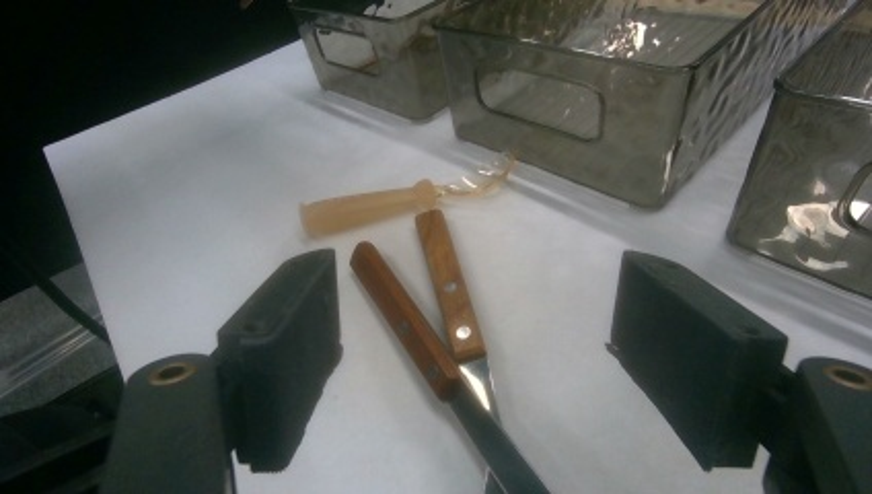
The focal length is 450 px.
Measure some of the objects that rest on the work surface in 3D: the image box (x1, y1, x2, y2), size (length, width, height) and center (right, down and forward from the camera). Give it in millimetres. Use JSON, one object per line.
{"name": "wooden handle knife", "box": [350, 243, 461, 401], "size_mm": [94, 14, 18], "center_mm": [-15, 31, 199]}

